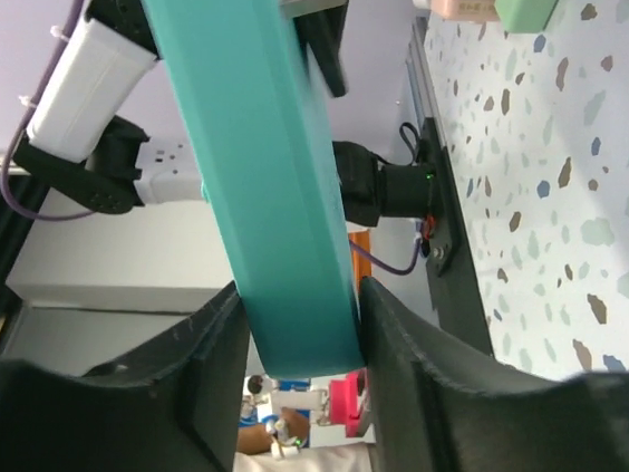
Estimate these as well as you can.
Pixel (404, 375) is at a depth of 8 centimetres.
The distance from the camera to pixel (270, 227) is 11 centimetres.
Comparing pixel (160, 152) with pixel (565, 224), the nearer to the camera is pixel (565, 224).
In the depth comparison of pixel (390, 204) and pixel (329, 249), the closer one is pixel (329, 249).
